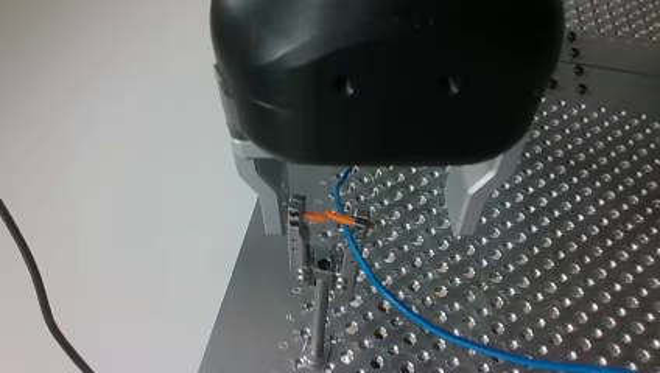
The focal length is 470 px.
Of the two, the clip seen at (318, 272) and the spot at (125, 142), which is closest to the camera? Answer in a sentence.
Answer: Depth-wise, of the clip seen at (318, 272) and the spot at (125, 142), the nearer is the clip seen at (318, 272).
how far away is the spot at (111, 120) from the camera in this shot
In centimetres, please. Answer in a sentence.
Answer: Looking through the camera, the spot at (111, 120) is about 43.6 centimetres away.
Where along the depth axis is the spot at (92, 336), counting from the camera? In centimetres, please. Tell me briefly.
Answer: The depth of the spot at (92, 336) is 31.9 centimetres.
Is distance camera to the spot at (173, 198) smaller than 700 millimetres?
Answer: yes
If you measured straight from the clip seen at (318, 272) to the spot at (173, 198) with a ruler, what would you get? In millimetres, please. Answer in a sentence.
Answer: The vector from the clip seen at (318, 272) to the spot at (173, 198) has a length of 218 millimetres.
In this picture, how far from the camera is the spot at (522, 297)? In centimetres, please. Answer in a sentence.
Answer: The range from the camera to the spot at (522, 297) is 34.7 centimetres.
